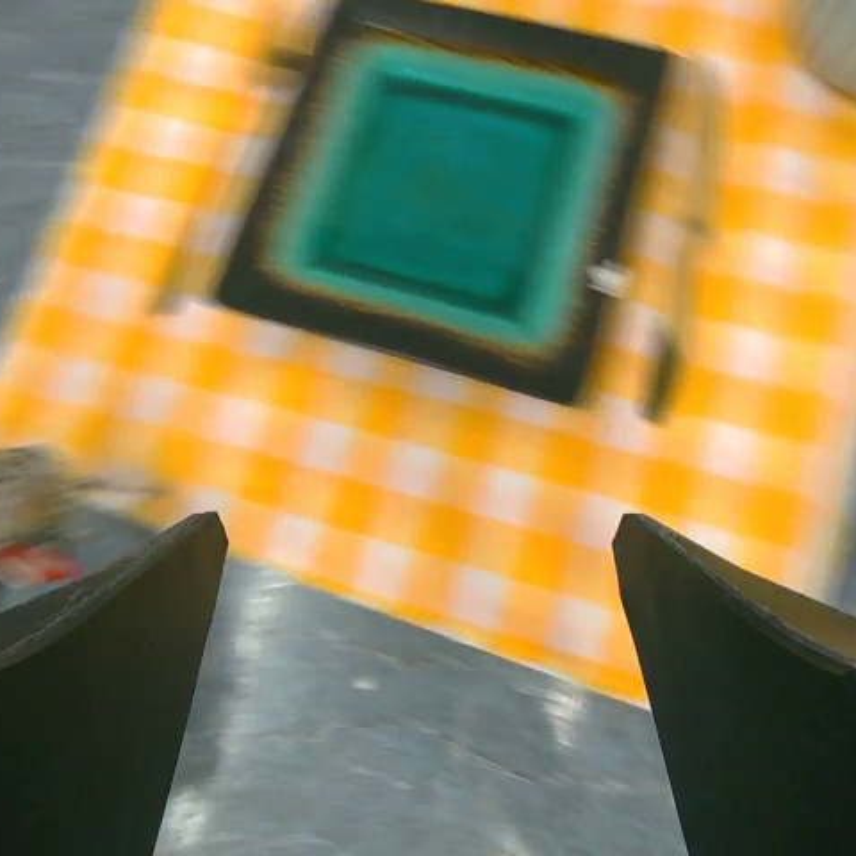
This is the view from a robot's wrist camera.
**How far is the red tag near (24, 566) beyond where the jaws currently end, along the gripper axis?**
9.8 cm.

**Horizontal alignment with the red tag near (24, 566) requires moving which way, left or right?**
Left.

